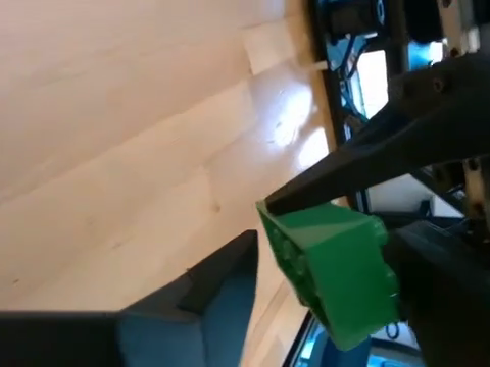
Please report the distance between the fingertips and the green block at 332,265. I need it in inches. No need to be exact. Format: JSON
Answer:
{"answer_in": 1}
